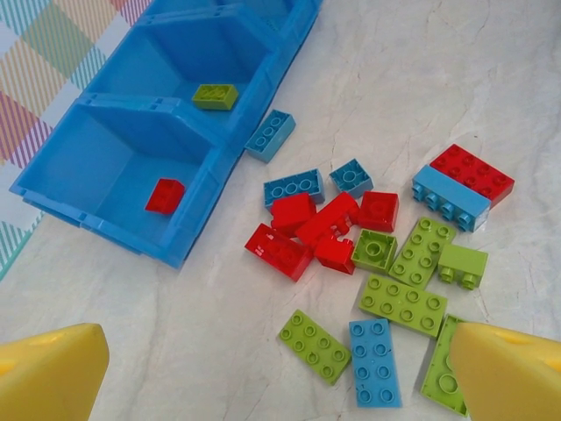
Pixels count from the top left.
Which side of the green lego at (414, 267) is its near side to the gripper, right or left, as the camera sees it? left
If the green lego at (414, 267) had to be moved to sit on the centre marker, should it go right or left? left
